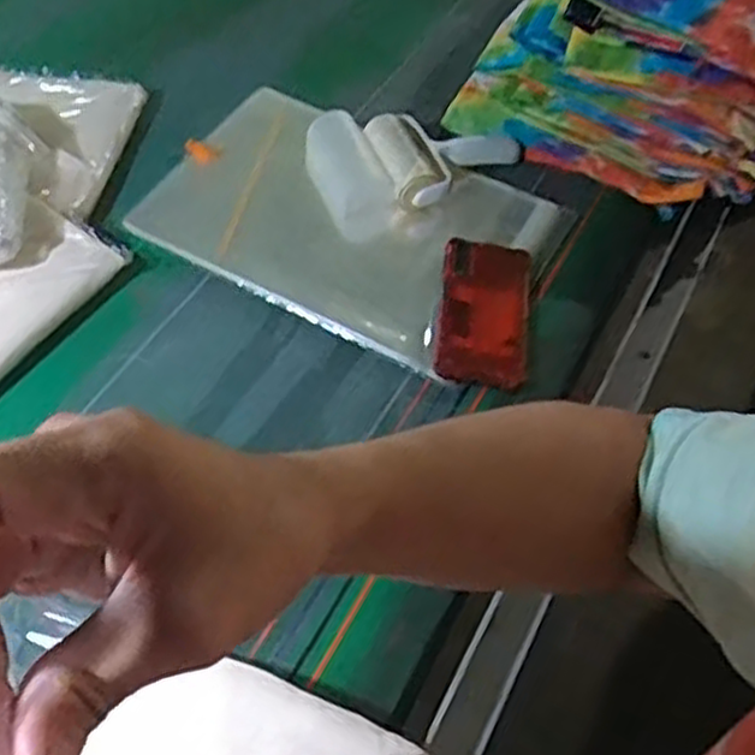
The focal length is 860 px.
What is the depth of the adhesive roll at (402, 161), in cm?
86.6
